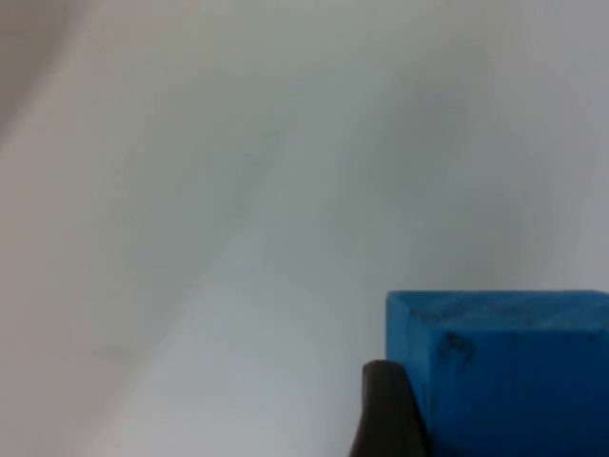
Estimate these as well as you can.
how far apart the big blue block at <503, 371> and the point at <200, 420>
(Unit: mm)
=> 266 millimetres
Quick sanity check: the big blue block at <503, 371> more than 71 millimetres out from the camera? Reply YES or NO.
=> YES
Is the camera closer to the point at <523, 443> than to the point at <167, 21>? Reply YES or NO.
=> YES
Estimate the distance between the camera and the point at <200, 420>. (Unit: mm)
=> 330 millimetres
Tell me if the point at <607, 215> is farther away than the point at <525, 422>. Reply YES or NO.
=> YES
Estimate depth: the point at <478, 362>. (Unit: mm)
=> 92 millimetres
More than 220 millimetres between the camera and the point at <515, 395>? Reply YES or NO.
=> NO
